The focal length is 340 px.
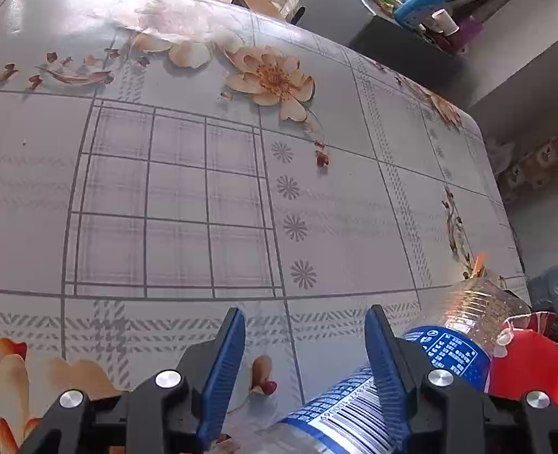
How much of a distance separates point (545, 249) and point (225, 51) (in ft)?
5.758

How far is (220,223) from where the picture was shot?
0.152 metres

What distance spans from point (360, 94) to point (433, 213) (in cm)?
11.8

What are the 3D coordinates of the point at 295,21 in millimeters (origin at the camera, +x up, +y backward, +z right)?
(659, -934, 40)

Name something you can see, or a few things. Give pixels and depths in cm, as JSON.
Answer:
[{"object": "table", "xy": [174, 191], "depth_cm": 14.8}]

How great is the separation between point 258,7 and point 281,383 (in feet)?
3.428

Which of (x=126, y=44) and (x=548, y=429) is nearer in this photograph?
(x=548, y=429)

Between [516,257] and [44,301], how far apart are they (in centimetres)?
41.4

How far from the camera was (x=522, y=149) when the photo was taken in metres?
1.282

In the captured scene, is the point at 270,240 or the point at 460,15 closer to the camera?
the point at 270,240

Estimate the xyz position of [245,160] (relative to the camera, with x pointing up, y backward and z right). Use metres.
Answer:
(0.035, -0.176, -0.018)

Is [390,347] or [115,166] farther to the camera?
[115,166]

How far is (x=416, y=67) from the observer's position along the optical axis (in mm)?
961

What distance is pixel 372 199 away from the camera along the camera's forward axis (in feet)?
0.701

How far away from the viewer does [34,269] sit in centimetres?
10.3

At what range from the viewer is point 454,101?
115.7 centimetres

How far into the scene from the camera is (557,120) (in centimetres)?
114.0

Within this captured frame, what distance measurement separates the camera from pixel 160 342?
0.117 m
